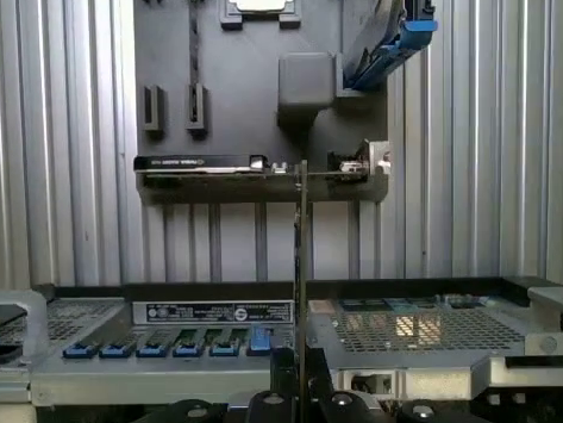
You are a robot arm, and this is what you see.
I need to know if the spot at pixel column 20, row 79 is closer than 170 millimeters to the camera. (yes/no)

No

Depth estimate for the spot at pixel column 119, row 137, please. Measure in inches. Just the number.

15.3

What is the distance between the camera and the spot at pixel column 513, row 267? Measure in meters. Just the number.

0.397

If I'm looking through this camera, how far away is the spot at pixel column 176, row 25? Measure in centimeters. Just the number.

38.2

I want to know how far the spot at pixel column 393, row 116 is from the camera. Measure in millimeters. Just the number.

394

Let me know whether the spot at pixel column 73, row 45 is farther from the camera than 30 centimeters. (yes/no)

Yes

